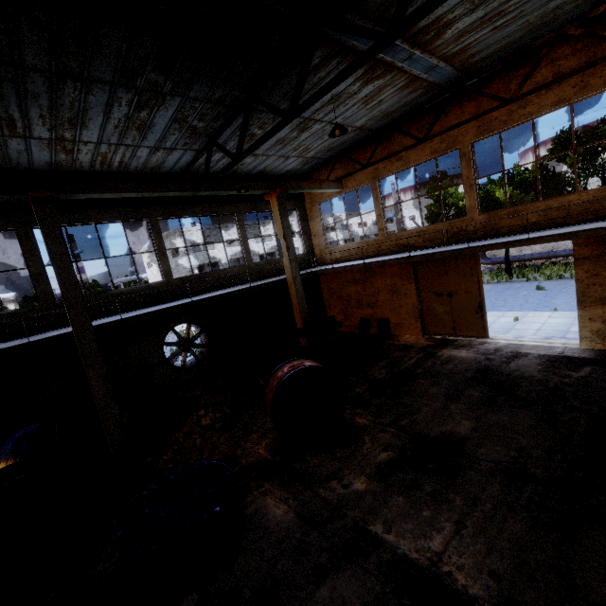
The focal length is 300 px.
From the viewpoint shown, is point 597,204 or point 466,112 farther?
point 466,112

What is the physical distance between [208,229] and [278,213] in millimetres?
27312

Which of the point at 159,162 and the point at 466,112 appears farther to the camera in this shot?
the point at 159,162

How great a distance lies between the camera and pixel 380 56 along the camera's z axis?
27.3ft

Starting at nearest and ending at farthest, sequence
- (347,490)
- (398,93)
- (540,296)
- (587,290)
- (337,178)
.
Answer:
(347,490), (587,290), (398,93), (337,178), (540,296)

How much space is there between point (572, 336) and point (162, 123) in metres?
16.7

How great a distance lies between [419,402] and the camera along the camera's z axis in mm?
8820

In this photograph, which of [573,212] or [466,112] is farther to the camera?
[466,112]

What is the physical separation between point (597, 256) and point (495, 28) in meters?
7.13

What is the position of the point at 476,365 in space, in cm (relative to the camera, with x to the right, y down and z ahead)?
(594, 215, 1036)

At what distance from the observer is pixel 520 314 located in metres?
15.9

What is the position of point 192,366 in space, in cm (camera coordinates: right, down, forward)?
(-493, 286, 1355)

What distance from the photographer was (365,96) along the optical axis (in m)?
10.3

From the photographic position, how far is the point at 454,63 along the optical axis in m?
9.50

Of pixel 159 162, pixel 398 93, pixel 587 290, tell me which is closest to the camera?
pixel 587 290

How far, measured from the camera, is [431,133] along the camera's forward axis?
11.9 meters

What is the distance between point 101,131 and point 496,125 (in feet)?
41.5

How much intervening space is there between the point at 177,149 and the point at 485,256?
30778 mm

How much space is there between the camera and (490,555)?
4438 millimetres

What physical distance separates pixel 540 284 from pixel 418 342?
14.1m

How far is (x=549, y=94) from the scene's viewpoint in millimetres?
9164

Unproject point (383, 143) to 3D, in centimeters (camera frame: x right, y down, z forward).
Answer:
(359, -708, 1345)

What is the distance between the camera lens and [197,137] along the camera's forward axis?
10.6 meters
